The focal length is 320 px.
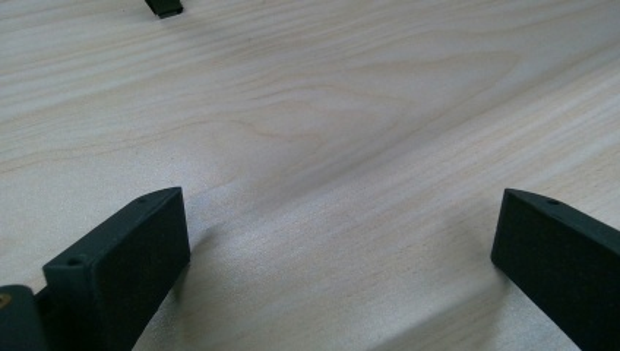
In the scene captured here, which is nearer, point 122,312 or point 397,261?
point 122,312

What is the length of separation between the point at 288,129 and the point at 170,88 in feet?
0.242

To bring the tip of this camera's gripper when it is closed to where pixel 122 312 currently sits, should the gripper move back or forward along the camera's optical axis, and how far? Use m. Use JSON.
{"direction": "back", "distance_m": 0.043}

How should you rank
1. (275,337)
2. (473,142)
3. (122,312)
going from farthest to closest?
(473,142)
(275,337)
(122,312)

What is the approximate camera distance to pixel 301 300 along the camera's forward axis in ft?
0.431

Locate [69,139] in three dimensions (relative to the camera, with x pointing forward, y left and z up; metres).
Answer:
(0.164, 0.126, 0.019)

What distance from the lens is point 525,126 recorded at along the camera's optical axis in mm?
177

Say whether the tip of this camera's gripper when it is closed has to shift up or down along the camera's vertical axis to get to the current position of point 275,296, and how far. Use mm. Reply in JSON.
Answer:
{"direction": "down", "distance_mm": 43}

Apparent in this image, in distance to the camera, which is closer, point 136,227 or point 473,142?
point 136,227

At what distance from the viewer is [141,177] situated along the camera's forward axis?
6.07 inches

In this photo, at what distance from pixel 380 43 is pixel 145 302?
191 mm

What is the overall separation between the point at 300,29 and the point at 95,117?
13.2 centimetres

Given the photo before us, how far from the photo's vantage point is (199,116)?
0.566ft

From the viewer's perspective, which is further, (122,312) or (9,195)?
(9,195)

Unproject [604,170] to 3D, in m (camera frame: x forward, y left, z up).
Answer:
(0.166, -0.155, 0.003)

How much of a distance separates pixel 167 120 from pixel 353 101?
0.103 meters

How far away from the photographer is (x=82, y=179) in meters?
0.153

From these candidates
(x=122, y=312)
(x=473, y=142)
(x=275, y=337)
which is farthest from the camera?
(x=473, y=142)

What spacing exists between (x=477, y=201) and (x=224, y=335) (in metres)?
0.130

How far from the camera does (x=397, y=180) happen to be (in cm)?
16.0

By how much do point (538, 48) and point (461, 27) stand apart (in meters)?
0.050

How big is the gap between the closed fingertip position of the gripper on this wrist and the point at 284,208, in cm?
4.3

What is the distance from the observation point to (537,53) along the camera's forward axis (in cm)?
20.1

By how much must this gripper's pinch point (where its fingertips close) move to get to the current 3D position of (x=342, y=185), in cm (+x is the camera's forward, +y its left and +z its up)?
(4.4, -0.7, 0.3)

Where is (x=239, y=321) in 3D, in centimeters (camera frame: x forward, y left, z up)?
(12.5, 2.8, -5.7)

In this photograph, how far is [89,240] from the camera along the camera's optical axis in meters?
0.070

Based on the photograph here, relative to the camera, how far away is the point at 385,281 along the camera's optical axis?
5.34 inches
